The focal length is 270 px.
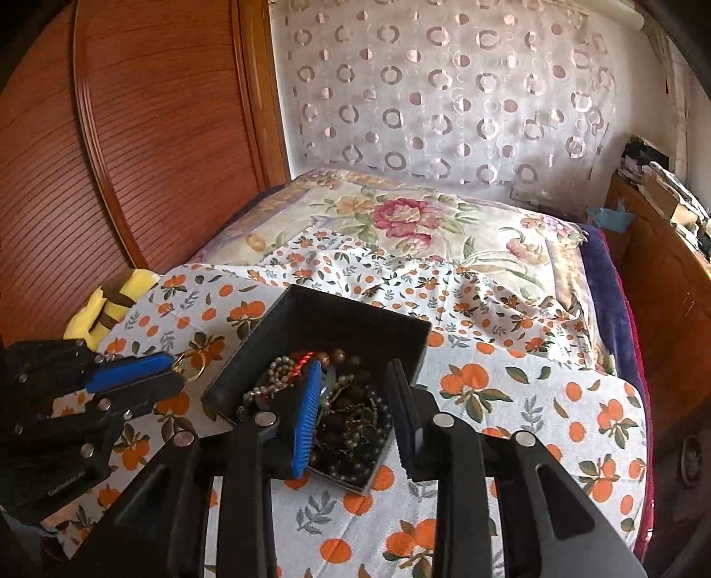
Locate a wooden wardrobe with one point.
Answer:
[133, 134]

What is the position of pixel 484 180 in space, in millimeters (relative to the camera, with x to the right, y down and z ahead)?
(889, -812, 1590)

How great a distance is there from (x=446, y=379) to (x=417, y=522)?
123 mm

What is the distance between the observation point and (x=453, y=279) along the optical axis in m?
0.696

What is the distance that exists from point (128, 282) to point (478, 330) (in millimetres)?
797

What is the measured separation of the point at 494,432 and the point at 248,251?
2.546 feet

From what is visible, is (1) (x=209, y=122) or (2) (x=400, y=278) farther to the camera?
(1) (x=209, y=122)

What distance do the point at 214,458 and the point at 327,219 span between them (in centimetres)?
97.1

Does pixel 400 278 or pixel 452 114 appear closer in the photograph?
pixel 400 278

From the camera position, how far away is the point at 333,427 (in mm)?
179

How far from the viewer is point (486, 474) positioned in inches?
2.41

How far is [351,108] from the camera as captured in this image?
1.583 m

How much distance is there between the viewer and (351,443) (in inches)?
6.58

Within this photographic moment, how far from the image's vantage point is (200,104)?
69.3 cm

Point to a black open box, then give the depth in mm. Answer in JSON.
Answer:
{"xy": [338, 311], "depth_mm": 224}

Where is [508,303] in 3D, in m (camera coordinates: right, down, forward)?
(0.386, 0.010, 0.610)

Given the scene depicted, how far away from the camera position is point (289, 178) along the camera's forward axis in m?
2.140

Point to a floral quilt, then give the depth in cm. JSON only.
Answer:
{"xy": [400, 214], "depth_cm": 97.6}

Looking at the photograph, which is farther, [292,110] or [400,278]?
[292,110]

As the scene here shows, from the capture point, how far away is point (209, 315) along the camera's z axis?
298mm
